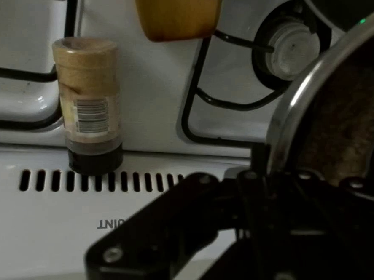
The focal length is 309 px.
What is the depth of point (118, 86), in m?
0.231
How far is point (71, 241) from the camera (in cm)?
21.8
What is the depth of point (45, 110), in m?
0.262
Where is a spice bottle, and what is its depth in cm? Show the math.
Location: (90, 103)
Opposite edges: (84, 37), (92, 175)
Apparent size = sqrt((92 - 84)^2 + (175 - 37)^2) = 138 px
True size: about 10.6 cm
Depth = focal length * true size / apparent size = 309 * 10.6 / 138 = 23.7 cm
